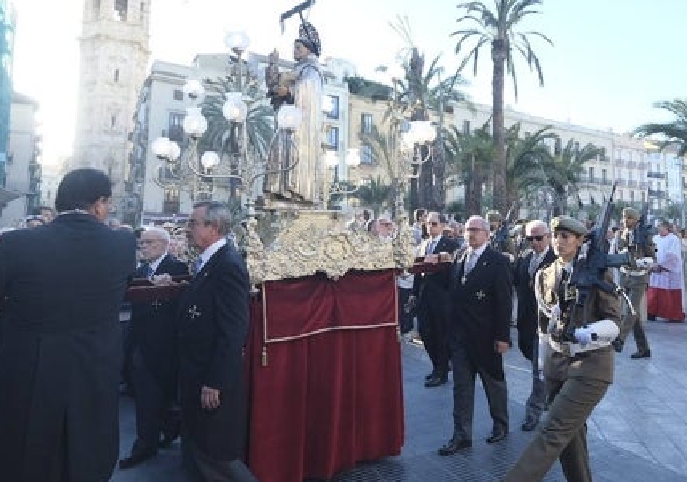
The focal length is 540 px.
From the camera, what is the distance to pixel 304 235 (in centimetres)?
442

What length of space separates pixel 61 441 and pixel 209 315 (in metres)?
1.02

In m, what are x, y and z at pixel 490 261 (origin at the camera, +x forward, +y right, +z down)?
(5.04, 1.40, 0.18)

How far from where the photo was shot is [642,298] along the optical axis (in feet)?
30.1

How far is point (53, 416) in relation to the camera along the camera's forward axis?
279 cm

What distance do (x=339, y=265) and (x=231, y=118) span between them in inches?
160

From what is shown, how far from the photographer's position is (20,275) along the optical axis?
8.89 feet

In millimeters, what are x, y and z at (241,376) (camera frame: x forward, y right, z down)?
(3682, -641, 859)

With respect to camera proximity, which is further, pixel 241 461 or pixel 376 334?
pixel 376 334

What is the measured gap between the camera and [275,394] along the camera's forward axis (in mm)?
4120

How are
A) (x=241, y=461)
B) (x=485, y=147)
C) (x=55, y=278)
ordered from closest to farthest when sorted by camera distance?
(x=55, y=278) < (x=241, y=461) < (x=485, y=147)

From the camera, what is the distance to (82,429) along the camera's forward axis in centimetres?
286

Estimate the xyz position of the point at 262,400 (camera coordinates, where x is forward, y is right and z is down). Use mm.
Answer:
(4044, -555, 1113)

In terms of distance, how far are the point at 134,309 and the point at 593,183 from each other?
209 ft

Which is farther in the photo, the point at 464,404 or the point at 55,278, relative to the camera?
the point at 464,404

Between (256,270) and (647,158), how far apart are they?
258 feet

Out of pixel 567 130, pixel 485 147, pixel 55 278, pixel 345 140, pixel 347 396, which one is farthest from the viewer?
pixel 567 130

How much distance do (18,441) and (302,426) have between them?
6.51 ft

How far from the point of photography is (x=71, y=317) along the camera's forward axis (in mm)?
2779

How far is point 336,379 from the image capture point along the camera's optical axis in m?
4.39

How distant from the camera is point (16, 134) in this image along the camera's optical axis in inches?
2320

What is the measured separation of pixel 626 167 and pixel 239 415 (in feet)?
242

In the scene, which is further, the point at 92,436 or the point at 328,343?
the point at 328,343
